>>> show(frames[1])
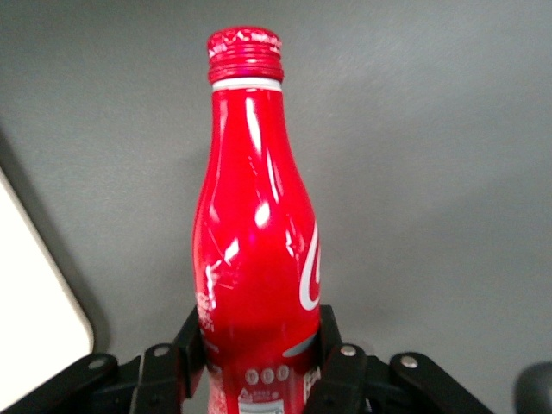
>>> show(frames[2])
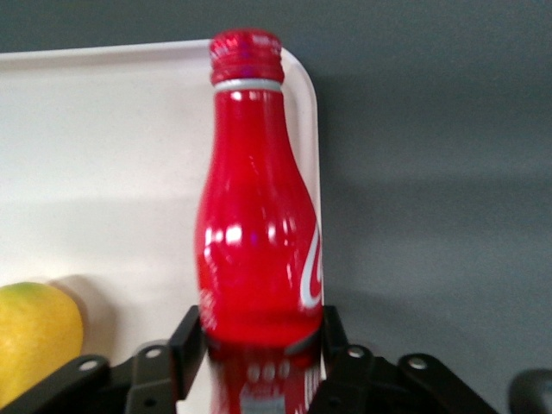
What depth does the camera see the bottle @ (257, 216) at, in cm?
11.0 cm
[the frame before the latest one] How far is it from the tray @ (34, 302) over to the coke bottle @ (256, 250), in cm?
23.5 cm
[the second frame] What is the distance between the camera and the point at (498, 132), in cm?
16.8 cm
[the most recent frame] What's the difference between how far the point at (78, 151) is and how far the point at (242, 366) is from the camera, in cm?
6.2 cm
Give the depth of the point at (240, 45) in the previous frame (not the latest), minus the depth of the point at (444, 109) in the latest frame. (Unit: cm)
-5.7 cm
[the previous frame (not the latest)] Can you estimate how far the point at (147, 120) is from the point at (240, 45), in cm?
15.1 cm
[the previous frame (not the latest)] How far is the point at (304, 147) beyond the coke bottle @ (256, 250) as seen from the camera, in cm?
13.7 cm
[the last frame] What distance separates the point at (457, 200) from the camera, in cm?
17.2 cm
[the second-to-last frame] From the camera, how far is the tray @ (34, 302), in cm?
25.0 cm
